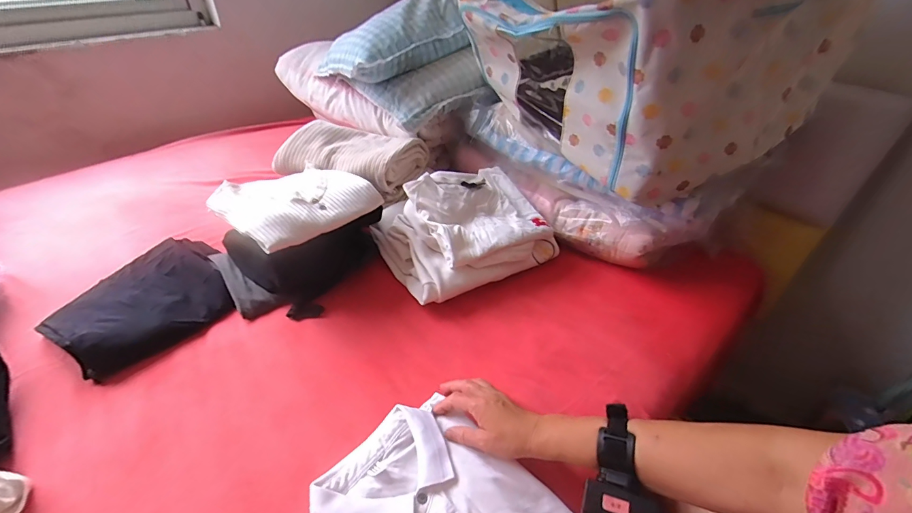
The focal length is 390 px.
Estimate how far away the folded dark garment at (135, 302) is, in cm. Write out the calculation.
Endpoints: (63, 349), (218, 252)
Physical size ~ 30.7 cm
Size in the image = sqrt((218 - 63)**2 + (349 - 252)**2) = 183 px
Distance from the camera = focal length * physical size / size in the image = 390 * 30.7 / 183 = 65.4 cm
